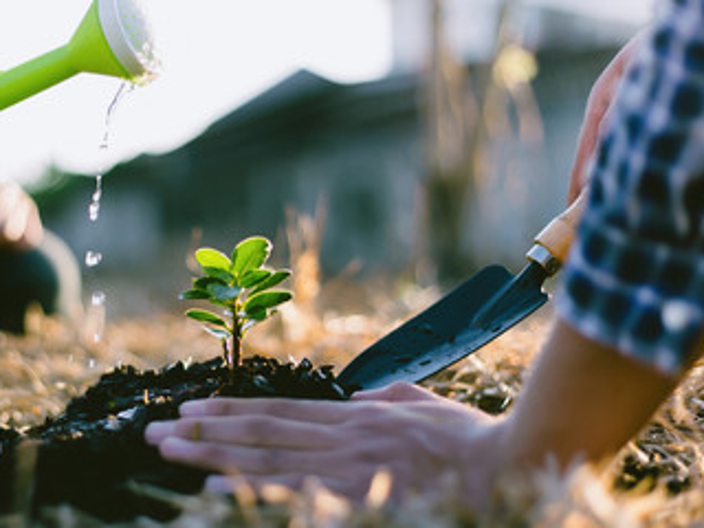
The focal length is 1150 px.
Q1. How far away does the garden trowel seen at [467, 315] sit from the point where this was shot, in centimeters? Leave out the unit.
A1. 69.0

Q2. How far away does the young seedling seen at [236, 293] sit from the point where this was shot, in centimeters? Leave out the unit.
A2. 56.5

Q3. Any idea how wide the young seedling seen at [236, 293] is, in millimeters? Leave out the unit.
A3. 64

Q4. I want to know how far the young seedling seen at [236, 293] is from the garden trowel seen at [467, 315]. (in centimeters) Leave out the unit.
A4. 19.0

